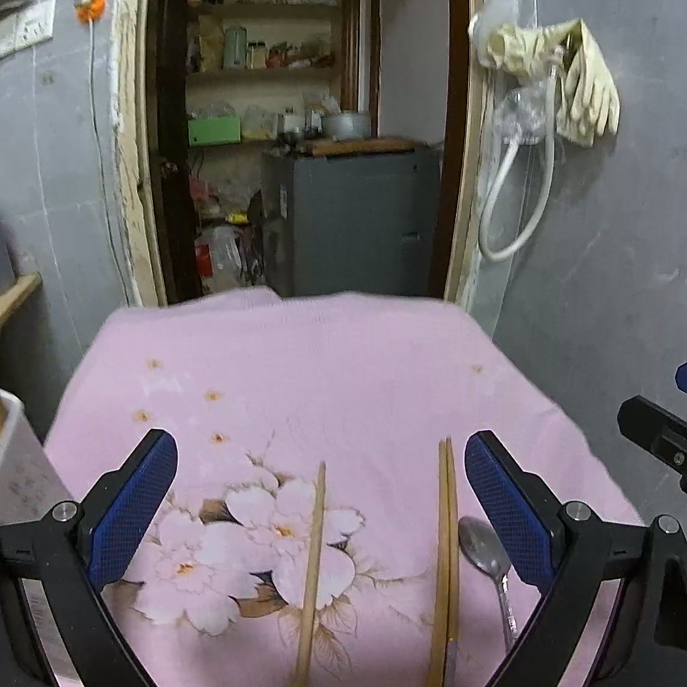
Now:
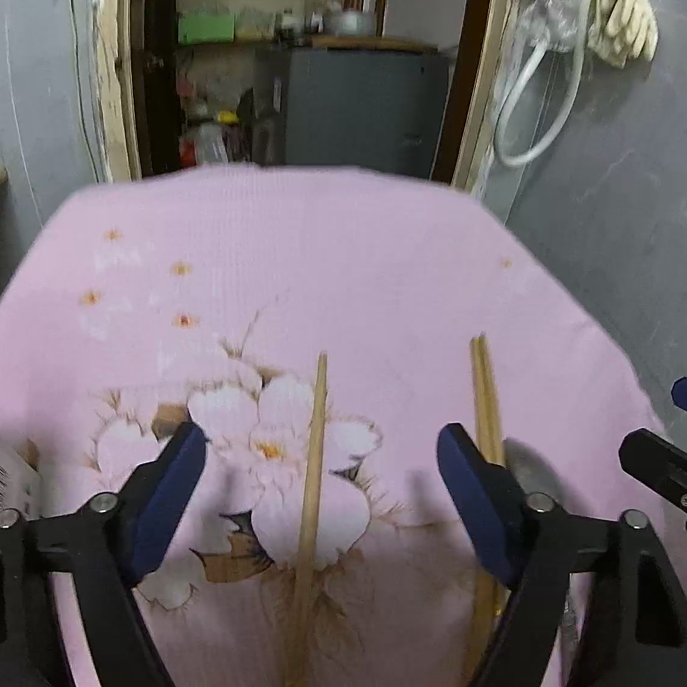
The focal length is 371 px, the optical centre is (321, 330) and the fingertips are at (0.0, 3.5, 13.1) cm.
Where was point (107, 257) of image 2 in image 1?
[152, 383]
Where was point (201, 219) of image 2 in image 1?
[226, 351]
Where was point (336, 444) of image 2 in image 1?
[332, 525]
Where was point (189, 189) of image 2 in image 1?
[213, 320]
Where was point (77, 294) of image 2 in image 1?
[130, 413]
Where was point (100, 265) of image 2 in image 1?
[146, 390]
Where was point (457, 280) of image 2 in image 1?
[433, 392]
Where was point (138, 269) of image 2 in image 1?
[179, 395]
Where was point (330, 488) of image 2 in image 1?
[327, 554]
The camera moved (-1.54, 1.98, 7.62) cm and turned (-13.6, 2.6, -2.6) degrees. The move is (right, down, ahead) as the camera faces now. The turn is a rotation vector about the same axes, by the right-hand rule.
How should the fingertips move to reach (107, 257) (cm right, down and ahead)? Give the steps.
Match in image 1: (152, 383)
Lens distortion: too large to triangulate
Depth ~ 23.6 cm
Right of the camera ~ -15.7 cm
Down from the camera ~ -5.4 cm
Offset = (right, down, depth) - fingertips = (-15.7, -5.4, 23.6) - (0.0, 3.5, 13.1) = (-15.7, -8.9, 10.5) cm
Between the fingers? no
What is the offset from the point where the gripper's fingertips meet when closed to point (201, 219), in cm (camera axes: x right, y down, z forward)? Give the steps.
Match in image 1: (226, 351)
Lens distortion: too large to triangulate
Depth ~ 27.7 cm
Right of the camera ~ -9.6 cm
Down from the camera ~ -8.9 cm
Offset = (right, down, depth) - fingertips = (-9.6, -8.9, 27.7) - (0.0, 3.5, 13.1) = (-9.6, -12.4, 14.6) cm
Between the fingers? no
